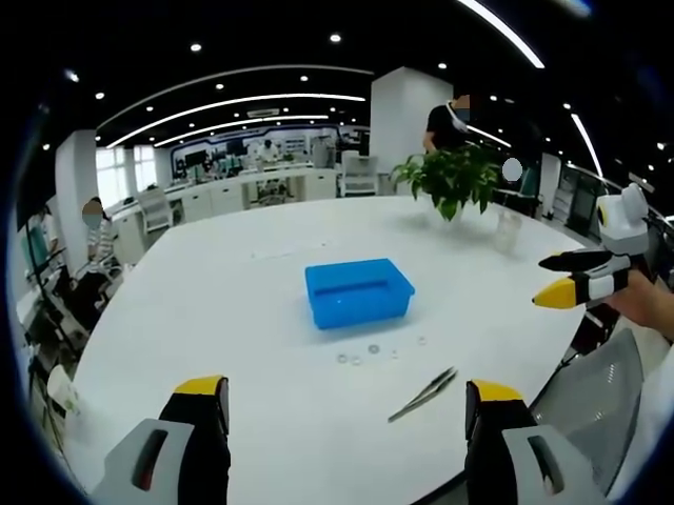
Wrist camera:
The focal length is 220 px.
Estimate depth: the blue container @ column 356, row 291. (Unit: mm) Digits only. 427
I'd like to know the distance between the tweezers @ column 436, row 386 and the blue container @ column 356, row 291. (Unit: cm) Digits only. 23.3
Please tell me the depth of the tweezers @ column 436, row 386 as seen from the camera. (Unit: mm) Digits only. 251
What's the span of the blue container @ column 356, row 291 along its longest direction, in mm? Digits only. 187
